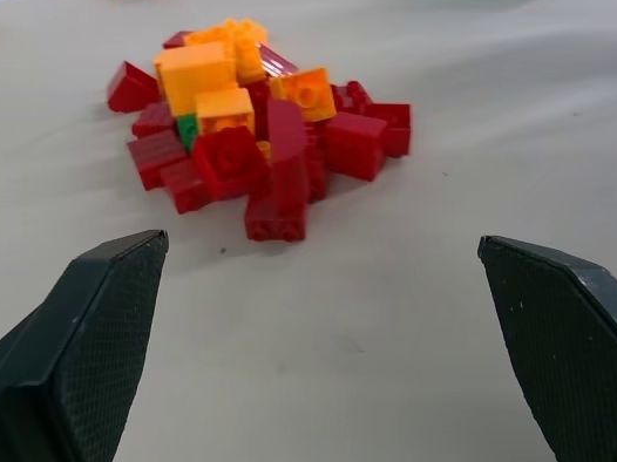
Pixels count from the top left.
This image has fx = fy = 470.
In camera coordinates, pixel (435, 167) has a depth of 25.7 cm.
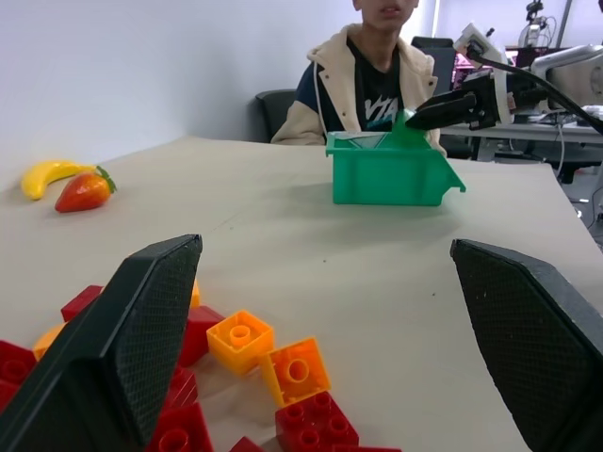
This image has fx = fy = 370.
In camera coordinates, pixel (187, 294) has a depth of 9.1 cm.
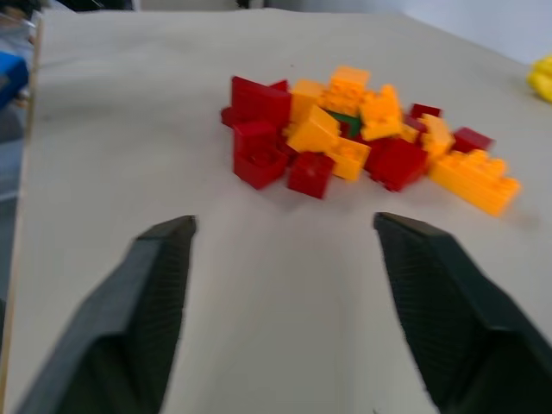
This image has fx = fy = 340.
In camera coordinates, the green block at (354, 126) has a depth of 28.9 cm.
